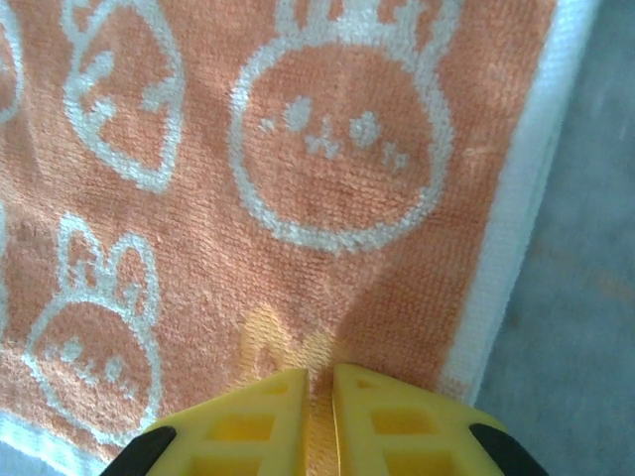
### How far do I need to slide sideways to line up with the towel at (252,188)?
0.7 inches to the left, more or less.

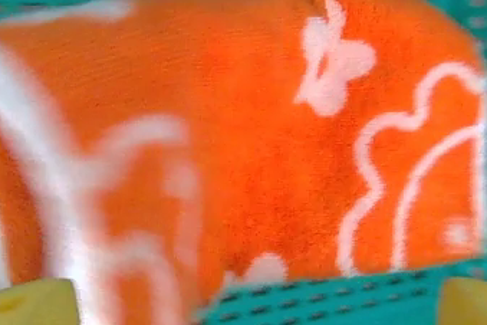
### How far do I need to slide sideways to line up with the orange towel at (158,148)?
1.2 inches to the left, more or less.

